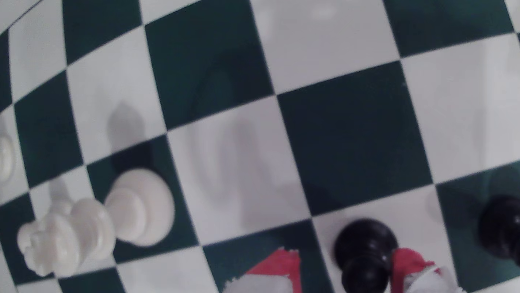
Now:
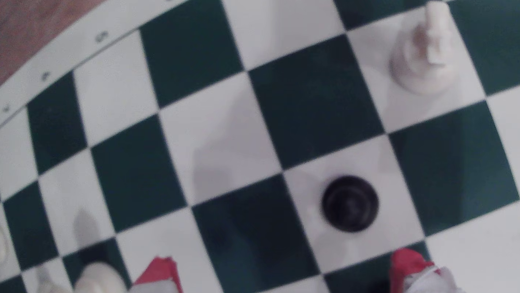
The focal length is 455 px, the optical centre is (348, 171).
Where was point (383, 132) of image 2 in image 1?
[512, 32]
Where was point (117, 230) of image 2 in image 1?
[169, 127]
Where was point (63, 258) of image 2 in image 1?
[89, 166]
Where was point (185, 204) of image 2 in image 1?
[269, 93]
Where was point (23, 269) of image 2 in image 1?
[32, 186]
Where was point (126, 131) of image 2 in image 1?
[195, 5]
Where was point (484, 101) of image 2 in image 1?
out of view
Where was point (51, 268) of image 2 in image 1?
[70, 181]
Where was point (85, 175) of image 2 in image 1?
[132, 59]
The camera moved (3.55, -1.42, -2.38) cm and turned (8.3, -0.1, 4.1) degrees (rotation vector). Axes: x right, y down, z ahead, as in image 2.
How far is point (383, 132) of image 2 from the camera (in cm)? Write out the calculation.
In image 1: (512, 32)
Lens distortion: too large to triangulate
Depth ~ 15.0 cm
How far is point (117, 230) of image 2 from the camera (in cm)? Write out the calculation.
In image 1: (169, 127)
Lens distortion: too large to triangulate
Depth ~ 15.5 cm
